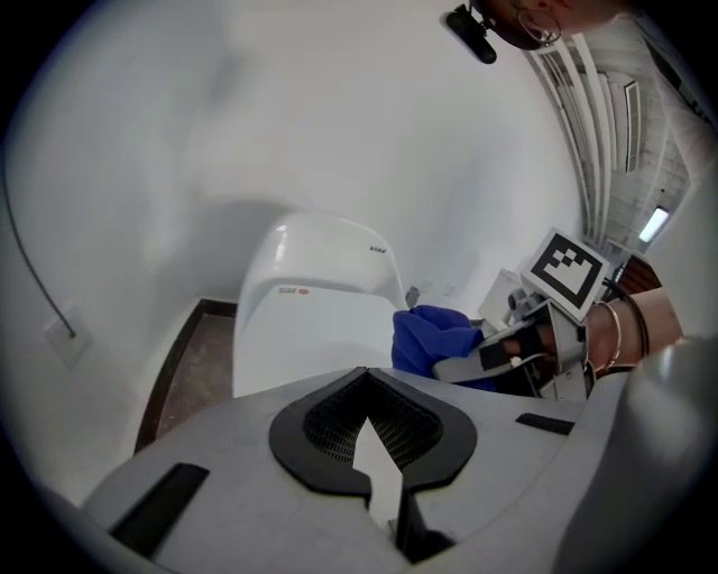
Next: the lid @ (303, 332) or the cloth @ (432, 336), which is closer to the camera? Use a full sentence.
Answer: When the lid @ (303, 332) and the cloth @ (432, 336) are compared by distance to the camera, the closer is the cloth.
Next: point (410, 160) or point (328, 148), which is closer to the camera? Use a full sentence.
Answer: When point (410, 160) and point (328, 148) are compared by distance to the camera, the closer is point (328, 148).
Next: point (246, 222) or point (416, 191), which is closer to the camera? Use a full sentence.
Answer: When point (246, 222) and point (416, 191) are compared by distance to the camera, the closer is point (246, 222).
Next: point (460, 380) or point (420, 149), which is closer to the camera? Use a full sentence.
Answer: When point (460, 380) and point (420, 149) are compared by distance to the camera, the closer is point (460, 380).
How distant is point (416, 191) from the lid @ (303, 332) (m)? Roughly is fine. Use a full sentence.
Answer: The distance separating the lid @ (303, 332) and point (416, 191) is roughly 0.79 m.
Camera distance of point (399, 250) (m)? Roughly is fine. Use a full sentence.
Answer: Point (399, 250) appears at a camera distance of 0.88 m.
